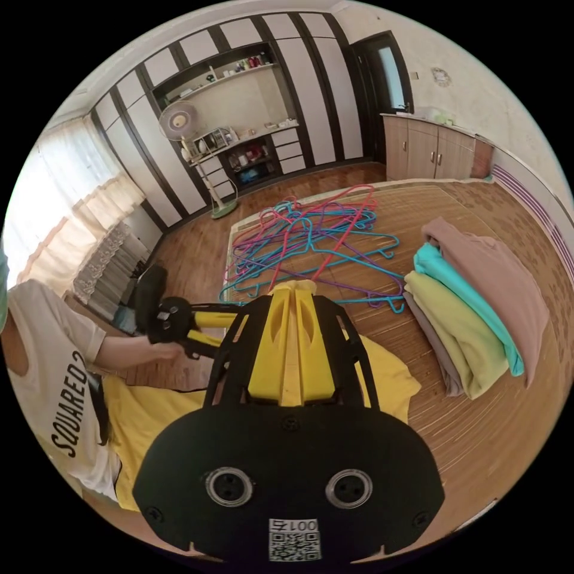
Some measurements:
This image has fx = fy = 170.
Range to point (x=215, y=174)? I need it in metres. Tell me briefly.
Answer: About 1.984 m from the camera.
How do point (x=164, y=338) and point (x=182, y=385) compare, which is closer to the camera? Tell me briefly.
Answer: Point (x=164, y=338) is in front.
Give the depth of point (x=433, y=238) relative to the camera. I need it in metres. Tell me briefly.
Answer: I'd estimate 0.197 m.
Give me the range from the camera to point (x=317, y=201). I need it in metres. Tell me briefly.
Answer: It's 0.582 m away.
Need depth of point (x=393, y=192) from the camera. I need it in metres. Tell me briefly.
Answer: It's 0.533 m away.
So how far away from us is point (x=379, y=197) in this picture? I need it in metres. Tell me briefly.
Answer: Roughly 0.524 m.
